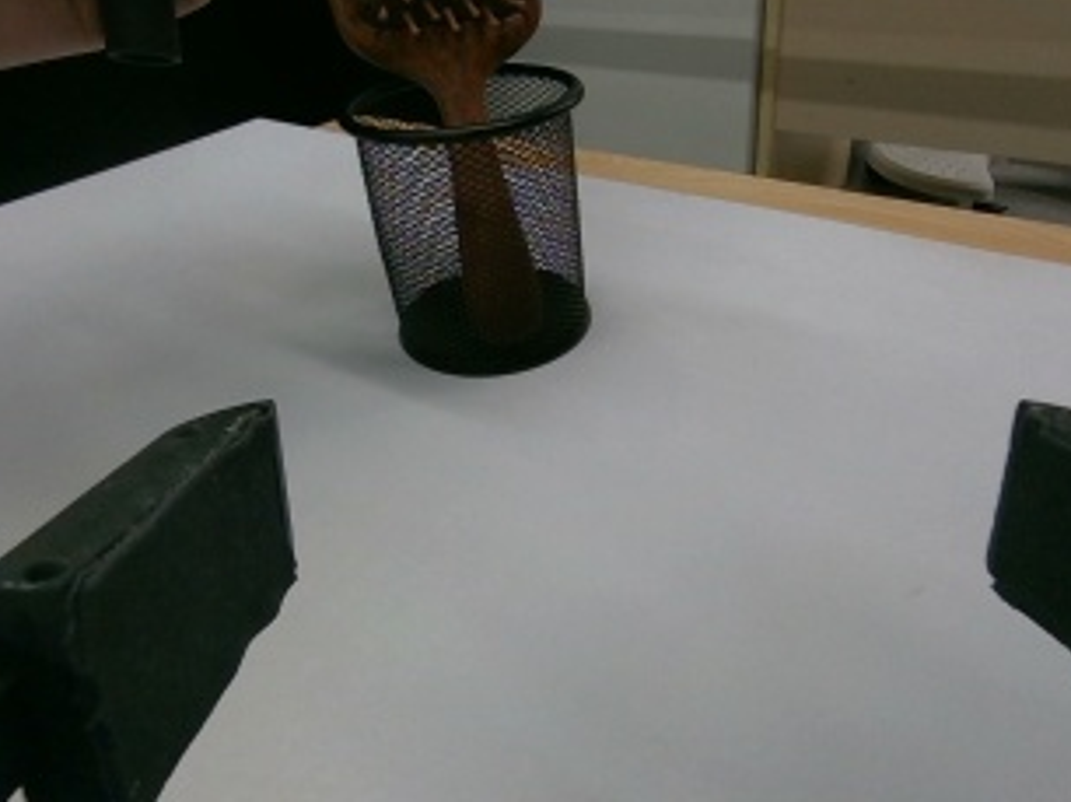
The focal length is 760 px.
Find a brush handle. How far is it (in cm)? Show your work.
Pixel: (131, 12)
Edge pixels: (102, 16), (172, 10)
Apparent size = √((172 − 102)² + (16 − 10)²) = 70 px
Physical size ≈ 2.4 cm
Depth = focal length × physical size / apparent size = 760 × 2.4 / 70 = 26.1 cm
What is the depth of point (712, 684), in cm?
18.6
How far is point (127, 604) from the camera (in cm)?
6.0
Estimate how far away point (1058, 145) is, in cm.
121.8
